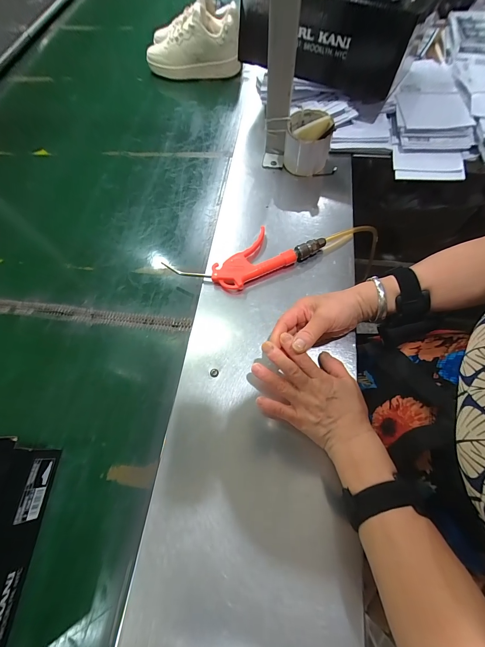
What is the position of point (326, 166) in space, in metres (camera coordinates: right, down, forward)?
(0.163, -0.305, 0.524)

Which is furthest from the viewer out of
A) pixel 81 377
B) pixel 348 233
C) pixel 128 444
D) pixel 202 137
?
pixel 202 137

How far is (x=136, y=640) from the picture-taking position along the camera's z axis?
0.882 feet

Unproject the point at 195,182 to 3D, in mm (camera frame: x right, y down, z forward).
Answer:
(-99, -293, 560)

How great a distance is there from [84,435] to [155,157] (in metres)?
0.570

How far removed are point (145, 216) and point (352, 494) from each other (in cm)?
55.0

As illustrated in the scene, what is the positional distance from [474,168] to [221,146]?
1.674 feet

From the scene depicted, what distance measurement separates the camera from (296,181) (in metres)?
0.522

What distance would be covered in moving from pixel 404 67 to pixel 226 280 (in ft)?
2.199

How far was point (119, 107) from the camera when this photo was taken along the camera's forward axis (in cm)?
80.6

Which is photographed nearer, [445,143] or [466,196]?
[445,143]

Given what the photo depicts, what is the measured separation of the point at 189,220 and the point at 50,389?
1.201ft

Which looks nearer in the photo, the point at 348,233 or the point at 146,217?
the point at 348,233

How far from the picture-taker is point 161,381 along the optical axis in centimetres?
39.0

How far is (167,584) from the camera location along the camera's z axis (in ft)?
0.939

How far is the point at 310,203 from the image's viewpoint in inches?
21.40

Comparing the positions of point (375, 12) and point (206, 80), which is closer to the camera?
point (375, 12)

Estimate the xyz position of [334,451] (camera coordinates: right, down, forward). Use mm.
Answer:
(99, 138, 289)

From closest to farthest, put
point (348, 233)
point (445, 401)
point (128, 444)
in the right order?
point (445, 401)
point (128, 444)
point (348, 233)

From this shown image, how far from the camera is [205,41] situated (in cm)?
63.7

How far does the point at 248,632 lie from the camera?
28.0 cm

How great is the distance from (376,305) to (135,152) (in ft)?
2.027

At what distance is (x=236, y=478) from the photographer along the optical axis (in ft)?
1.071
